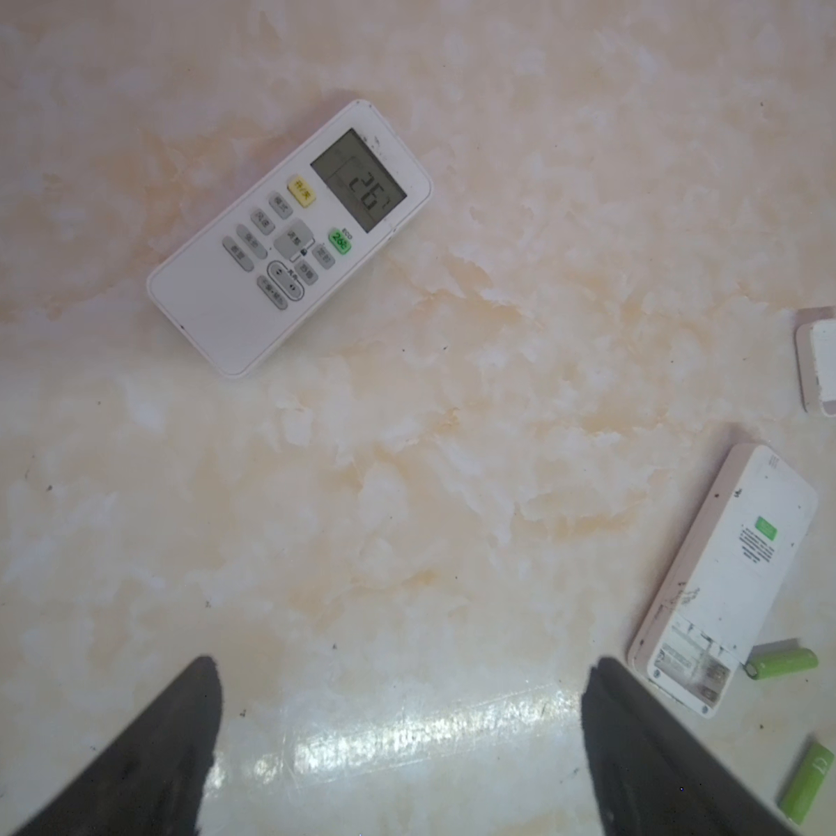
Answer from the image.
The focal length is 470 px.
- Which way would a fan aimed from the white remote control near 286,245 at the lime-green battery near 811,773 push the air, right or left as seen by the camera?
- right
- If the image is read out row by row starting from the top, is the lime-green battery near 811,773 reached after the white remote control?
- yes
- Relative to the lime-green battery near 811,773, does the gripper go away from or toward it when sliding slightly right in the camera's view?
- toward
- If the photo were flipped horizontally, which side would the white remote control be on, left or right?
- right
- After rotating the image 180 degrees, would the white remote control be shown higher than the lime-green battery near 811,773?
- no
